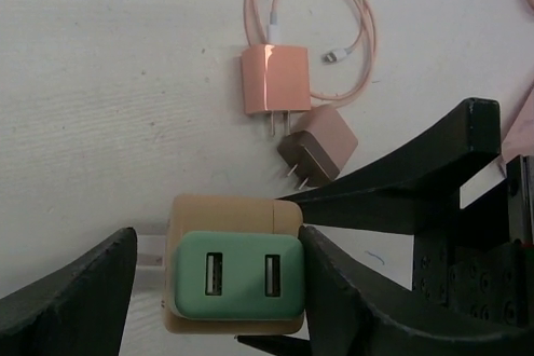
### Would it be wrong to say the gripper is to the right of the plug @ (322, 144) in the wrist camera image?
Yes.

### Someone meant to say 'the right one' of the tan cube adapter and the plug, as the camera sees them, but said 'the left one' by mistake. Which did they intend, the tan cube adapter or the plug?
The plug.

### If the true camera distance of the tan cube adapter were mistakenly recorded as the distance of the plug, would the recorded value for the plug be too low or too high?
Too low.

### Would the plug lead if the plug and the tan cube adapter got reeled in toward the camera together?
No.

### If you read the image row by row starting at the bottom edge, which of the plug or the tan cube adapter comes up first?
The tan cube adapter.

